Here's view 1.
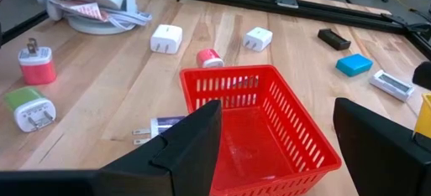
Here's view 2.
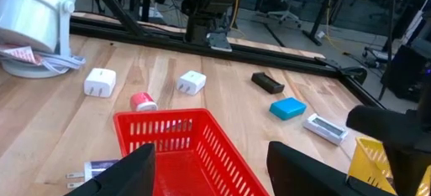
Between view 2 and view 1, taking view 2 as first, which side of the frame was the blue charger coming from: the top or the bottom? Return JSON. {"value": "the bottom"}
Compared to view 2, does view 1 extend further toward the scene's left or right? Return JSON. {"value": "left"}
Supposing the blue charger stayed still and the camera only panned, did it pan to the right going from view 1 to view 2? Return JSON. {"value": "yes"}
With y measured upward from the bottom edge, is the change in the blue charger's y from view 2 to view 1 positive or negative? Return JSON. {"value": "positive"}
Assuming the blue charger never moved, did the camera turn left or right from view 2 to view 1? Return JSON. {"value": "left"}
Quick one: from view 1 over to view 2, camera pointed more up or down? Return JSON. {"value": "up"}
